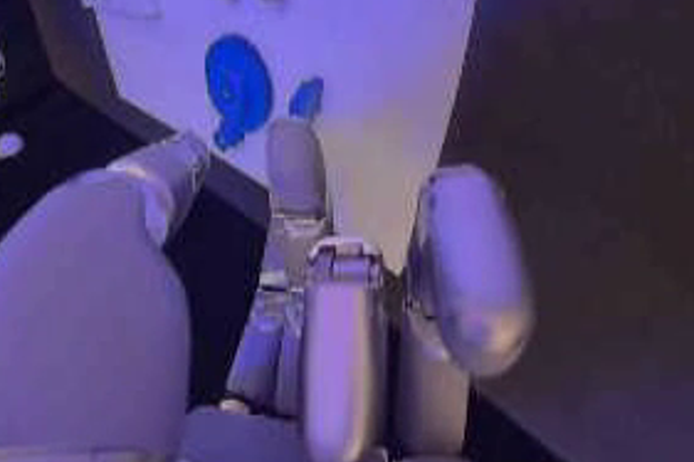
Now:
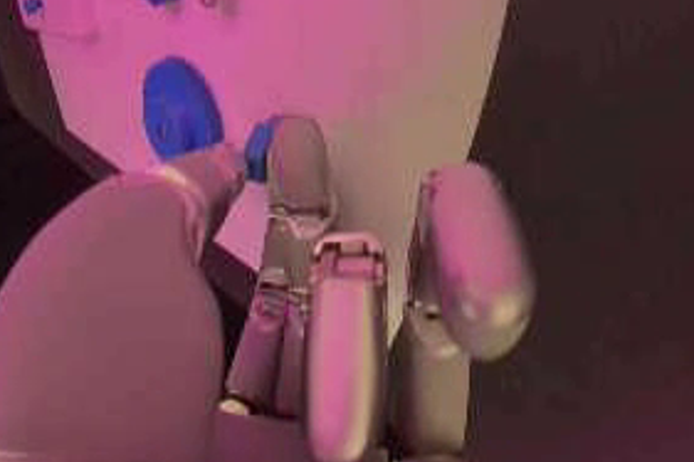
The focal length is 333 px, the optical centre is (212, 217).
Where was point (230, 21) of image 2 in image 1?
[282, 11]
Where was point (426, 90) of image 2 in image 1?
[424, 65]
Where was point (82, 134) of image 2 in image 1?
[135, 98]
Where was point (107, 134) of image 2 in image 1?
[165, 99]
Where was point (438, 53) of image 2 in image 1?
[432, 39]
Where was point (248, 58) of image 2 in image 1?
[295, 38]
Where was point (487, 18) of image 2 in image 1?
[465, 16]
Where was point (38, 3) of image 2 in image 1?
out of view
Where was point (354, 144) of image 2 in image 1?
[375, 104]
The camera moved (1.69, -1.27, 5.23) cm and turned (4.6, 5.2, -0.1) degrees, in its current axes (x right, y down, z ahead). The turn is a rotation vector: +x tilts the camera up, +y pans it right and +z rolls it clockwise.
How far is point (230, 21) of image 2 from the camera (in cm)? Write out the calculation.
In image 1: (282, 11)
Lens distortion: too large to triangulate
Depth ~ 14.5 cm
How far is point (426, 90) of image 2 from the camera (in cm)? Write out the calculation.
In image 1: (424, 65)
Lens distortion: too large to triangulate
Depth ~ 9.9 cm
